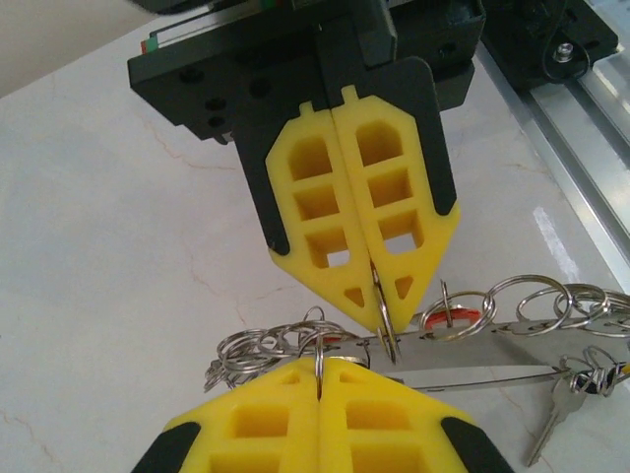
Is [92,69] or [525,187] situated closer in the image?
[525,187]

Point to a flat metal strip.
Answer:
(463, 356)

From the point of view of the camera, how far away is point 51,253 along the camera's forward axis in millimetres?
383

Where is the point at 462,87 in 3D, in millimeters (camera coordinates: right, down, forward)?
(54, -54, 141)

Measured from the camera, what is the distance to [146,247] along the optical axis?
34.1 centimetres

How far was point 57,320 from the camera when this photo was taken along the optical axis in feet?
1.114

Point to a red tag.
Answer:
[467,316]

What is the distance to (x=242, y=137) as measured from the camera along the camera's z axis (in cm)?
10.3

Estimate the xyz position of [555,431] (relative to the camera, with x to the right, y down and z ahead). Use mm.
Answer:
(119, 97, 190)

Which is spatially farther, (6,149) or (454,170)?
(6,149)

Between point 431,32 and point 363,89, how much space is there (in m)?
0.041

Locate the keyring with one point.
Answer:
[385, 321]

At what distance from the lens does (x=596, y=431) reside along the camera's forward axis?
0.605ft

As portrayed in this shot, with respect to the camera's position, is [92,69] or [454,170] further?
[92,69]

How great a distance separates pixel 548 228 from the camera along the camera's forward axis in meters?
0.232

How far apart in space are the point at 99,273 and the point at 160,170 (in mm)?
112

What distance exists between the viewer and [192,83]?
10.7 centimetres

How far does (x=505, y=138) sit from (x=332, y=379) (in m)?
0.249

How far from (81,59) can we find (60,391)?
469 millimetres

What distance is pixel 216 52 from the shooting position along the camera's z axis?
9.9 centimetres
